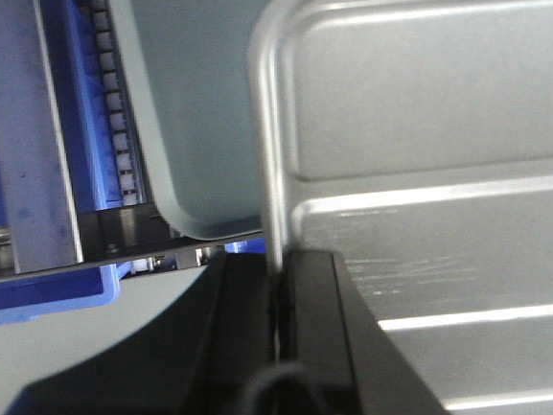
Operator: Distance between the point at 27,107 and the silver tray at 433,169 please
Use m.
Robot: 0.231
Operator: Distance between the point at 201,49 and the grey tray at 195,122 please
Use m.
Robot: 0.045
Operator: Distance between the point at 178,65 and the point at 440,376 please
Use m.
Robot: 0.215
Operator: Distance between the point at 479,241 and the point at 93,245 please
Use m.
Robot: 0.223
